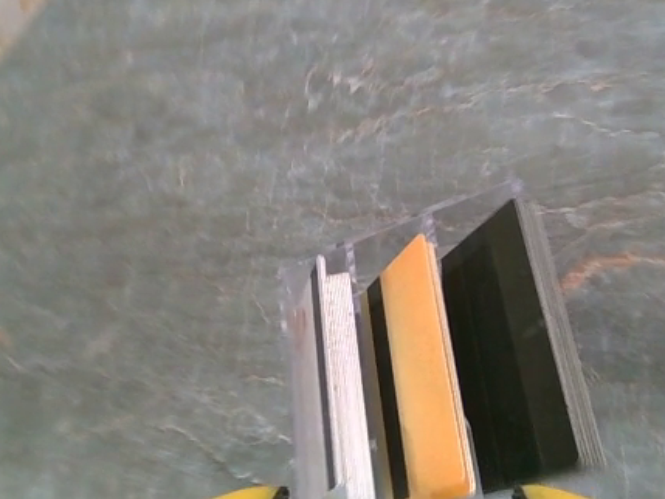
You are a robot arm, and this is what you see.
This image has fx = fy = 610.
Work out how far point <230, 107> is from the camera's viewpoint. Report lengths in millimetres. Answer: Around 366 millimetres
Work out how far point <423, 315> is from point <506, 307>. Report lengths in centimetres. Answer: Around 3.0 centimetres
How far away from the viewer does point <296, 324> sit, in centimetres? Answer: Around 25.0 centimetres
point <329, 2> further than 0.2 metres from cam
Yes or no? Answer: Yes
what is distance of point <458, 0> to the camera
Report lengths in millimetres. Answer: Around 333 millimetres
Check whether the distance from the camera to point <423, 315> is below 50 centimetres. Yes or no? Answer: Yes
